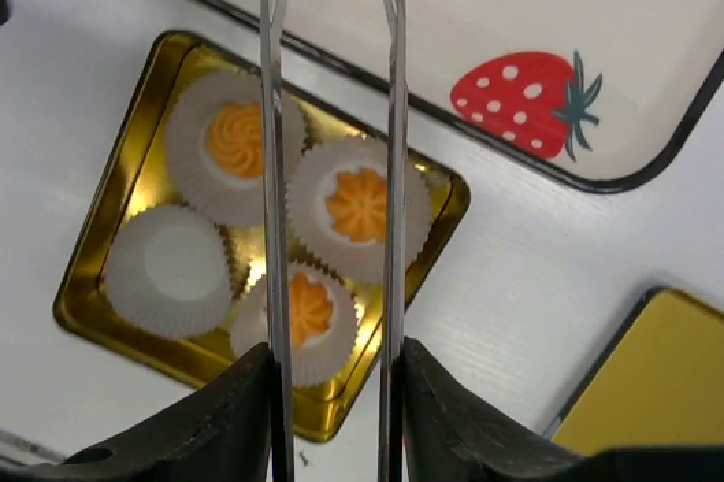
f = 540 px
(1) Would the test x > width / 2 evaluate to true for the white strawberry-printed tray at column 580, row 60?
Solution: yes
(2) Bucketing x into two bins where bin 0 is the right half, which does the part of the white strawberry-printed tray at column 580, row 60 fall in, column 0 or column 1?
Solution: column 0
